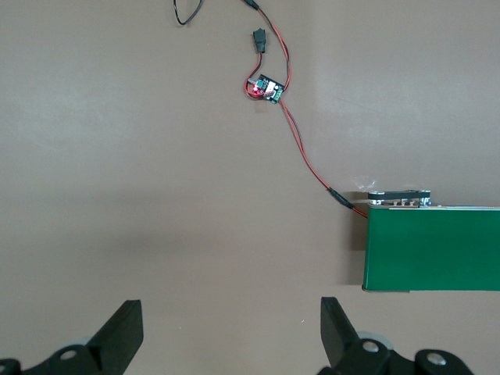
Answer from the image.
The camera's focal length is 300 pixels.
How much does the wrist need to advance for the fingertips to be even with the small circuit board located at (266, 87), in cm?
39.5

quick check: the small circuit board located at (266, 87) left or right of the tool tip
right

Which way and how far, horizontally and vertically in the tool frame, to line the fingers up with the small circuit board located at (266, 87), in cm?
right 3.5 and up 21.2

